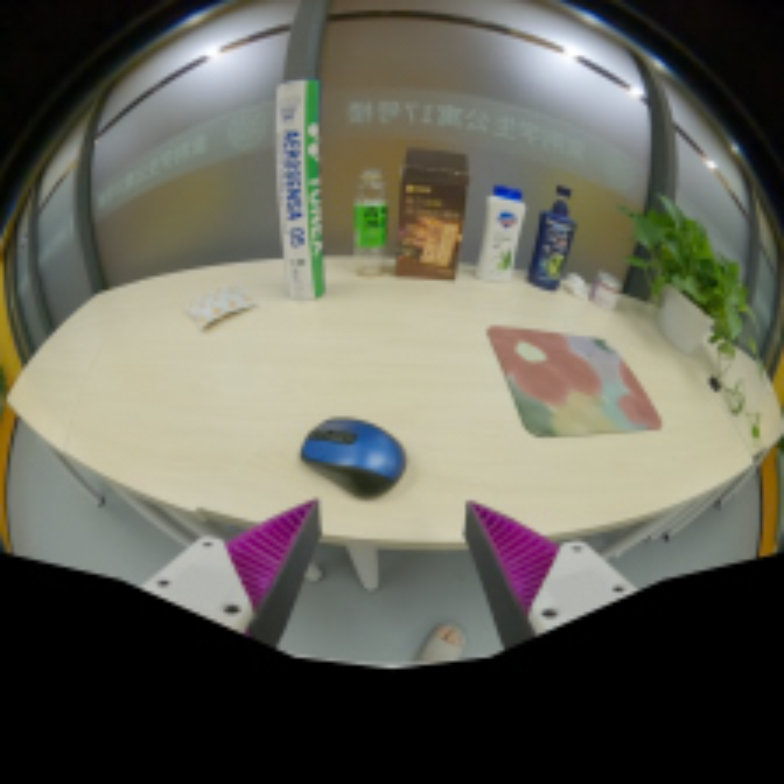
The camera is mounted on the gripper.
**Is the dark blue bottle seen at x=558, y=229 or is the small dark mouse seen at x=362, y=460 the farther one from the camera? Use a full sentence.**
In this photo, of the dark blue bottle seen at x=558, y=229 and the small dark mouse seen at x=362, y=460, the more distant one is the dark blue bottle.

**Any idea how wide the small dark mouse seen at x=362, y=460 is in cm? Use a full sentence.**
Measured across, the small dark mouse seen at x=362, y=460 comes to 5.5 centimetres.

